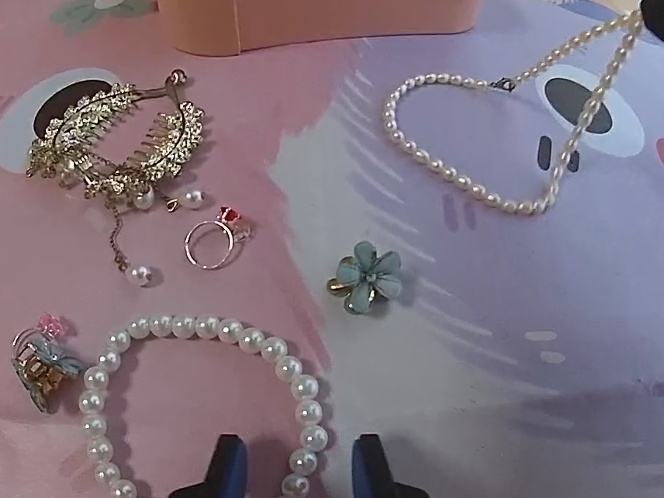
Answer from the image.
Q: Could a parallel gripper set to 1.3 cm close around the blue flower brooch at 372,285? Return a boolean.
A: False
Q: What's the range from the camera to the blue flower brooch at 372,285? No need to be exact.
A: 6 in
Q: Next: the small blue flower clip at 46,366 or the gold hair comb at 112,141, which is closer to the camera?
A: The small blue flower clip
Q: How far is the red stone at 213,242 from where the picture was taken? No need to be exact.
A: 6 in
